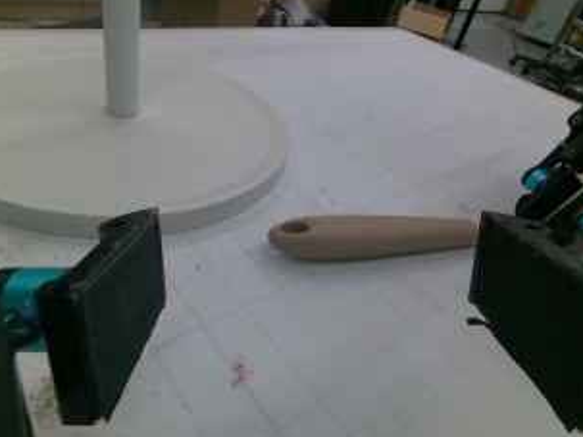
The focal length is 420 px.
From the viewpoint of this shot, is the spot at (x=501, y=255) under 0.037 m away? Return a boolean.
false

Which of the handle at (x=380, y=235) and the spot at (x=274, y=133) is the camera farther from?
the spot at (x=274, y=133)

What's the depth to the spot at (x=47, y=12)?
2.007 m

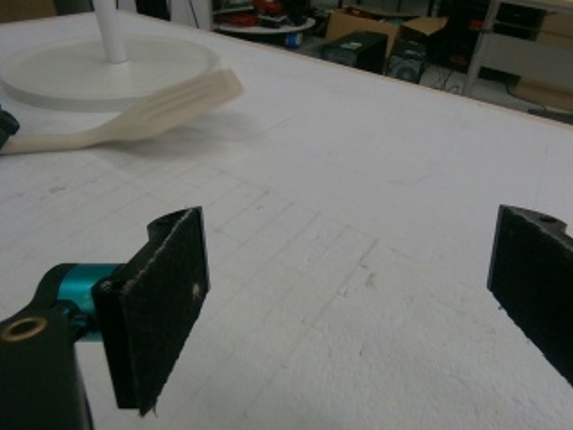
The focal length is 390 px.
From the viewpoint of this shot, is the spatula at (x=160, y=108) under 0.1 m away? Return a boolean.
false

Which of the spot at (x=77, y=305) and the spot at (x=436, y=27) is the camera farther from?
the spot at (x=436, y=27)

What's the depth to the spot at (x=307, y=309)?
0.181 m

